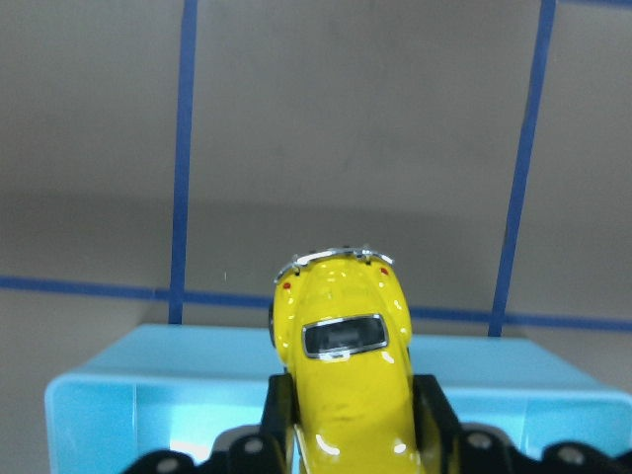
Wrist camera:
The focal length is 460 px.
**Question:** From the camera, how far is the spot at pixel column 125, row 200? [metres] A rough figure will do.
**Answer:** approx. 0.33 m

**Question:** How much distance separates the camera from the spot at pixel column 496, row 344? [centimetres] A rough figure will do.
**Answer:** approx. 34 cm

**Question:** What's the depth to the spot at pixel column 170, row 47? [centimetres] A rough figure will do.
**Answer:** approx. 31 cm

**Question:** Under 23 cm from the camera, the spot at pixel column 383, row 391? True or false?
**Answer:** true

